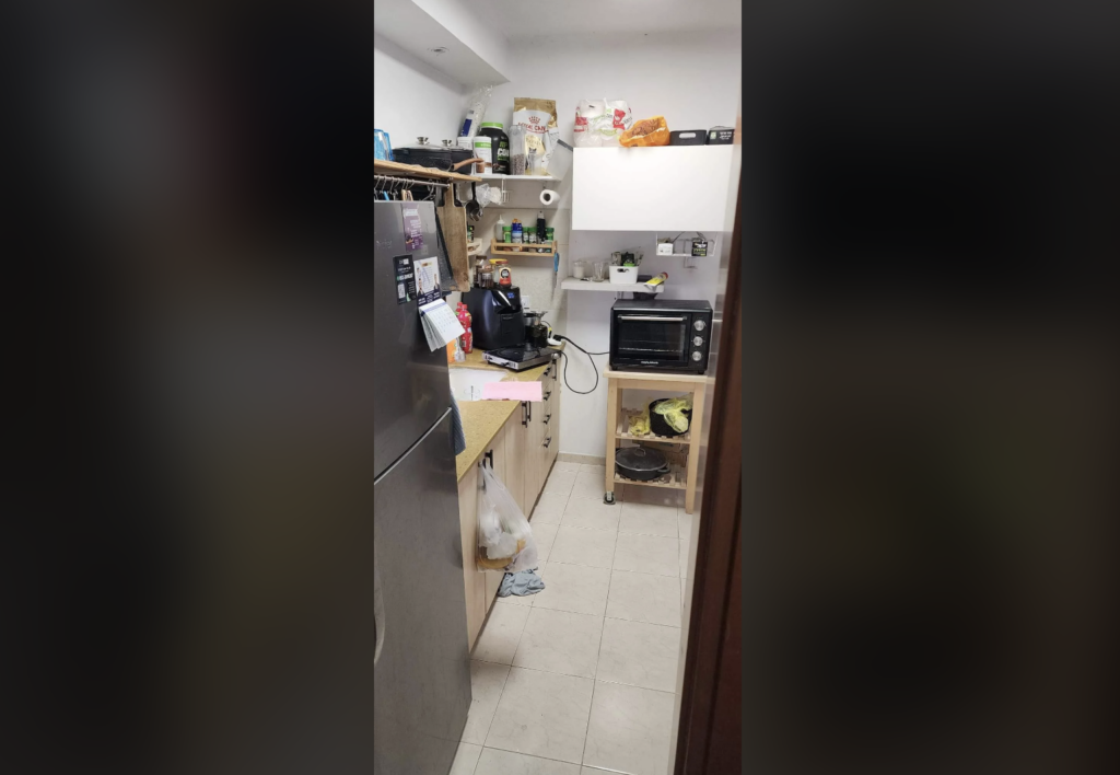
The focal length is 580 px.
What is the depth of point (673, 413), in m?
3.145
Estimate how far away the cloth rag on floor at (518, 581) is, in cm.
247.1
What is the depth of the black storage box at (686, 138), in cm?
295.5
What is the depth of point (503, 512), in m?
1.935
